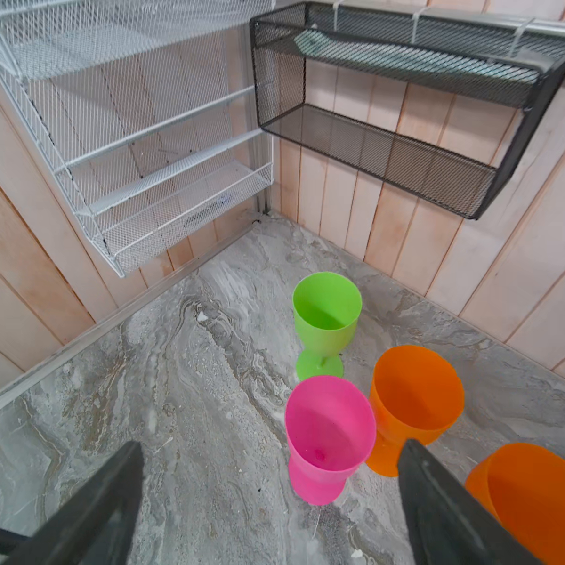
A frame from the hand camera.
Q1. Cropping away the half of the image without the part of the rack near (487, 75), which half would be kept, left or right?
A1. right

Q2. Measured horizontally, which side edge of the photo is a shorter distance from the rack near (487, 75): right or left?
A2. right

